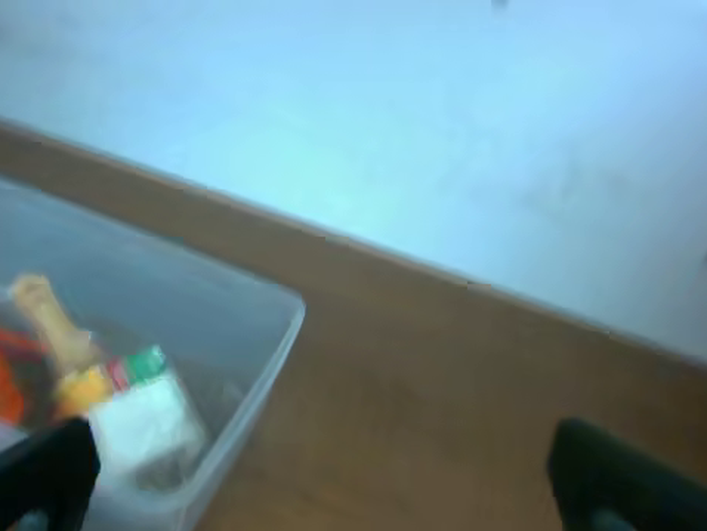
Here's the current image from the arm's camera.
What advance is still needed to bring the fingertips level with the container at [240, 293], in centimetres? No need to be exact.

The container at [240, 293] is 25 centimetres ahead.

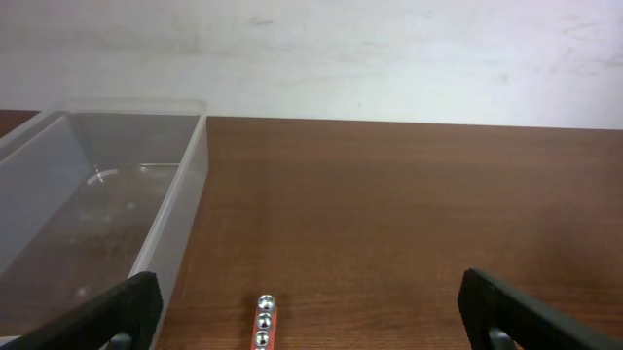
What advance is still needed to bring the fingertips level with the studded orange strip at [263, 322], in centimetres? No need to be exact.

The studded orange strip at [263, 322] is 11 centimetres ahead.

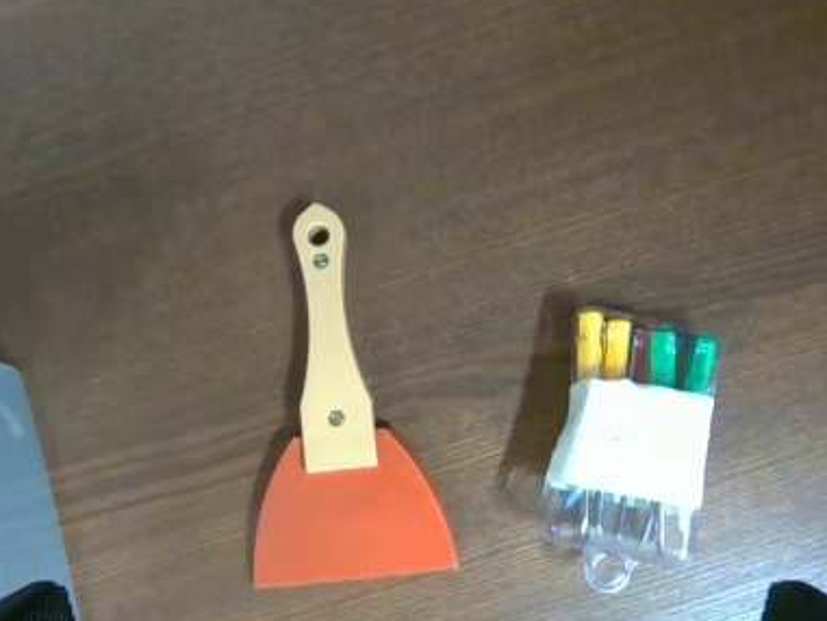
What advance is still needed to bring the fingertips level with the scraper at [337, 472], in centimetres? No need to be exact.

The scraper at [337, 472] is 21 centimetres ahead.

